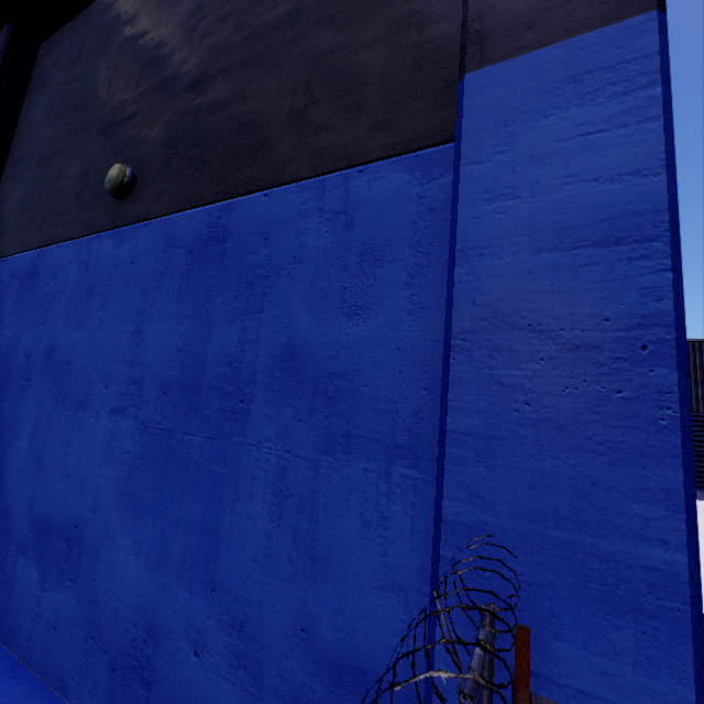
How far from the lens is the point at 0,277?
606 centimetres

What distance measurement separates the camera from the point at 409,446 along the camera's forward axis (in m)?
2.34

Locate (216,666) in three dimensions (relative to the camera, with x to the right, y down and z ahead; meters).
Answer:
(-1.04, 2.39, 2.68)

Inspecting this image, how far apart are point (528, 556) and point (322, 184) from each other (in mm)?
3052

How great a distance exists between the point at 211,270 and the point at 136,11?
5.43 metres

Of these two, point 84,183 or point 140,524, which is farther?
point 84,183

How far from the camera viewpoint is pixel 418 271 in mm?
2559

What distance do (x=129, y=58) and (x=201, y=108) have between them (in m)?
2.55

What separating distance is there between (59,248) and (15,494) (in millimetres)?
3450

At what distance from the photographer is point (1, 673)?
3.59 metres

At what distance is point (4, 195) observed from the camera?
22.1 ft

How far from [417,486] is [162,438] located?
2564mm

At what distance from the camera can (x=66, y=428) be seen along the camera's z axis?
4.24m

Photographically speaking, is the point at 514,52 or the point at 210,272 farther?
the point at 210,272

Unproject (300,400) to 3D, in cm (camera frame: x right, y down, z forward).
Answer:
(-41, 39, 280)

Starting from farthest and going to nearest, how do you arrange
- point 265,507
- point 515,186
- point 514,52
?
point 265,507 → point 514,52 → point 515,186

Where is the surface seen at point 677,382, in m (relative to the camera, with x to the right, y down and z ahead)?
(1.30, 0.12, 1.41)

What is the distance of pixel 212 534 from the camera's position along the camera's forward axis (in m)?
2.94

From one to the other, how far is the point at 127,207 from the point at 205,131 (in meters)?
1.48

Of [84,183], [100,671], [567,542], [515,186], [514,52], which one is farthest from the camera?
[84,183]

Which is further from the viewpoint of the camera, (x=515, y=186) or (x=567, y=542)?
(x=515, y=186)

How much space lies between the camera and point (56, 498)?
405 cm

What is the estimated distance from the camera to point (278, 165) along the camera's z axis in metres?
3.45
